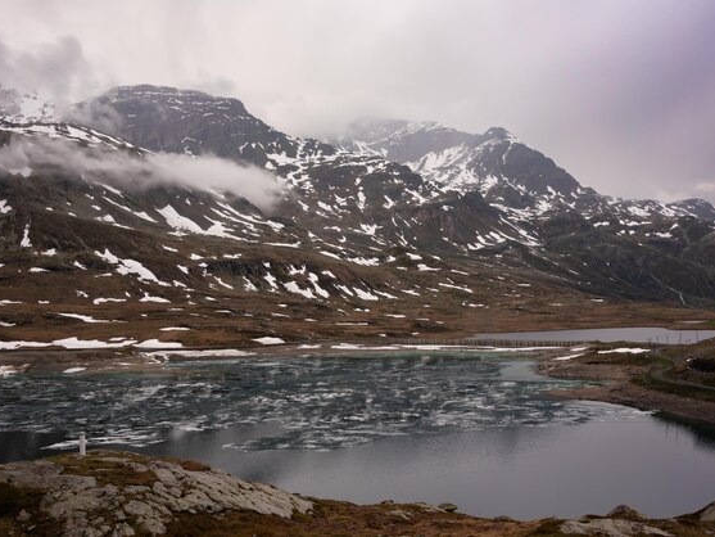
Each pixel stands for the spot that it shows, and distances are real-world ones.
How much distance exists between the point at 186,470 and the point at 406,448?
1419 inches

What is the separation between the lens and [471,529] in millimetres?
41413

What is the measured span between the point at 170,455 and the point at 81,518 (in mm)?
38505

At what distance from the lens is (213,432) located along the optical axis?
79.1 meters

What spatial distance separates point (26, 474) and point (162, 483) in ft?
23.6

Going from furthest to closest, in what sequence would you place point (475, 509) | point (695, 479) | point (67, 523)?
point (695, 479) > point (475, 509) > point (67, 523)

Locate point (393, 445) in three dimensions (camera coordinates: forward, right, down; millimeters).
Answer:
(73259, 4095, 20242)

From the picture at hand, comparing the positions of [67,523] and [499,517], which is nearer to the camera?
[67,523]

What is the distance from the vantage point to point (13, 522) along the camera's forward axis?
30.1m

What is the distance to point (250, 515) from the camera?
3656 centimetres

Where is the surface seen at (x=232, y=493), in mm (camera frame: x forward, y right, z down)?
(38630, -7544, 13680)

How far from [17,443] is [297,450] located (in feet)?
104

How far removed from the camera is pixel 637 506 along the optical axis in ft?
183

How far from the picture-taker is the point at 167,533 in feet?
103

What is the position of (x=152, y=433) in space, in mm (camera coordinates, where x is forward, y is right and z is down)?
(77638, -25061, 20198)

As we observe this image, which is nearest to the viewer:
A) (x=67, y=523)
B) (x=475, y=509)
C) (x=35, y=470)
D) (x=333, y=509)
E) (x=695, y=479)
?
(x=67, y=523)

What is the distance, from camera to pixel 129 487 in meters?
34.4

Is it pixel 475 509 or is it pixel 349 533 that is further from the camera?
pixel 475 509

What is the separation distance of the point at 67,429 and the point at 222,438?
66.5 feet

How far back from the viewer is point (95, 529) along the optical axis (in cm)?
2997

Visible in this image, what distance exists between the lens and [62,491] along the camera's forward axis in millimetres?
32981

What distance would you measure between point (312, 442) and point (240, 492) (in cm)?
3504

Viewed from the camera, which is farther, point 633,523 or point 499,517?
point 499,517
